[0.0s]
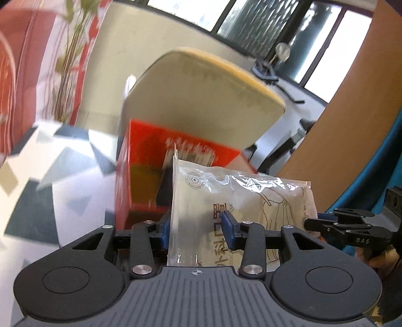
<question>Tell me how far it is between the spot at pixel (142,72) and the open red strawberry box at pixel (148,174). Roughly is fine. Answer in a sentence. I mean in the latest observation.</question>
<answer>The Euclidean distance from the spot at pixel (142,72) to the open red strawberry box at pixel (148,174) measures 1.3 metres.</answer>
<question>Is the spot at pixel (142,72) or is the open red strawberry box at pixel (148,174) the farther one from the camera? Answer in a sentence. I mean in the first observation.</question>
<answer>For the spot at pixel (142,72) versus the open red strawberry box at pixel (148,174), the deeper object is the spot at pixel (142,72).</answer>
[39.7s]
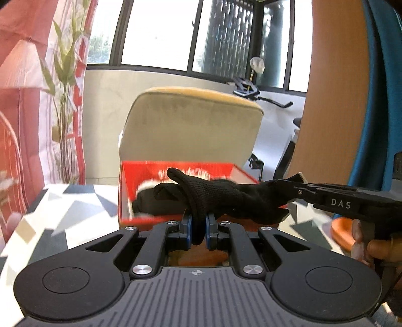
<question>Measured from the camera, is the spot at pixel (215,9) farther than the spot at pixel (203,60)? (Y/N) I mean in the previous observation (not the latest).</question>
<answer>Y</answer>
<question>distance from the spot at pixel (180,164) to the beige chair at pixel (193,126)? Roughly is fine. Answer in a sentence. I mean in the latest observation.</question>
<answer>In the real scene, the spot at pixel (180,164) and the beige chair at pixel (193,126) are separated by 0.1 metres, point to point.</answer>
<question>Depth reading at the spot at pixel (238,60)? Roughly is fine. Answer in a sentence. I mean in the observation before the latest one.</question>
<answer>The spot at pixel (238,60) lies at roughly 1.6 metres from the camera.</answer>
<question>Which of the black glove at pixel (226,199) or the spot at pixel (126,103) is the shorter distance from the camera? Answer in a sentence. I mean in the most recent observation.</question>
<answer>Of the black glove at pixel (226,199) and the spot at pixel (126,103), nearest the camera position is the black glove at pixel (226,199).</answer>
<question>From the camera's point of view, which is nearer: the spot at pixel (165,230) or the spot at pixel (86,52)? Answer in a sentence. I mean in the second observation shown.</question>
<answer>Of the spot at pixel (86,52) and the spot at pixel (165,230), the one nearer the lens is the spot at pixel (165,230).</answer>
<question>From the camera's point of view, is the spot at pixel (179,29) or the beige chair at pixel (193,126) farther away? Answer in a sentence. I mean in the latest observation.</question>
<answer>As for the beige chair at pixel (193,126) and the spot at pixel (179,29), the farther away is the spot at pixel (179,29).</answer>
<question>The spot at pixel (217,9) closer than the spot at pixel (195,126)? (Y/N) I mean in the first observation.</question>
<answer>N</answer>
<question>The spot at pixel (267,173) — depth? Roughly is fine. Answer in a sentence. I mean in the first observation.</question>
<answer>The range from the camera to the spot at pixel (267,173) is 1.3 metres.</answer>
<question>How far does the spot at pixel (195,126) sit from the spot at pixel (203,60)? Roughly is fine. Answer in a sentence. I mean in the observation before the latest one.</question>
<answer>The real-world distance between the spot at pixel (203,60) and the spot at pixel (195,126) is approximately 0.2 metres.</answer>
